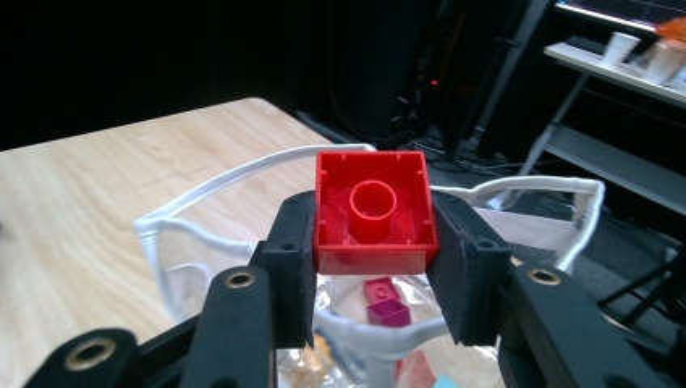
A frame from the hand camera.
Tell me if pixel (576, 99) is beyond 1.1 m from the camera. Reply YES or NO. YES
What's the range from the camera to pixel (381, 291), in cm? Estimated at 36.9 cm.
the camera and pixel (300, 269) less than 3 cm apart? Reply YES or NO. NO
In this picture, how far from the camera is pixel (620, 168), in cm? Close to 158.1 cm.
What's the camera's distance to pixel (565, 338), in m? Its depth is about 0.052 m.
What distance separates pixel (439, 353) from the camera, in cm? Its depth is about 34.0 cm.
